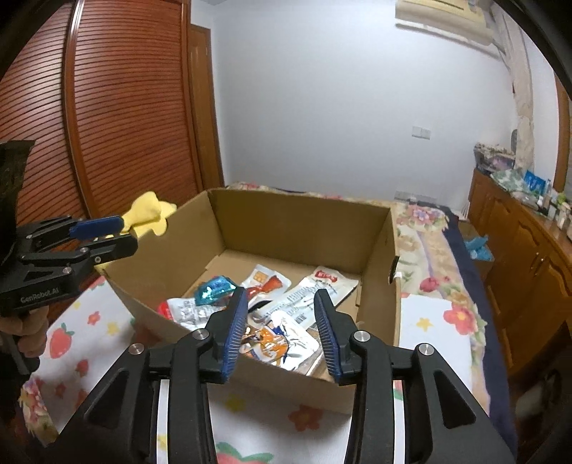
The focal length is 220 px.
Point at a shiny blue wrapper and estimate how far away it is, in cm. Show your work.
Pixel: (214, 287)
Edge pixels: (208, 280), (218, 300)
Apparent size = √((218 − 208)² + (300 − 280)²) = 22 px
True size ≈ 2.9 cm
Distance = focal length × true size ÷ apparent size = 220 × 2.9 ÷ 22 = 29.0 cm
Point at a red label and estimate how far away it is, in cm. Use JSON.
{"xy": [325, 275], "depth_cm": 33.6}
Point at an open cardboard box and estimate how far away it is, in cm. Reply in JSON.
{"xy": [300, 221], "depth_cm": 33.5}
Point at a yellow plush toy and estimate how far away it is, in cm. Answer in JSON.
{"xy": [148, 212], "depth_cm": 66.3}
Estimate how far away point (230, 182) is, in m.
2.404
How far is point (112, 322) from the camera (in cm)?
27.0
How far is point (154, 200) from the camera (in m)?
0.681
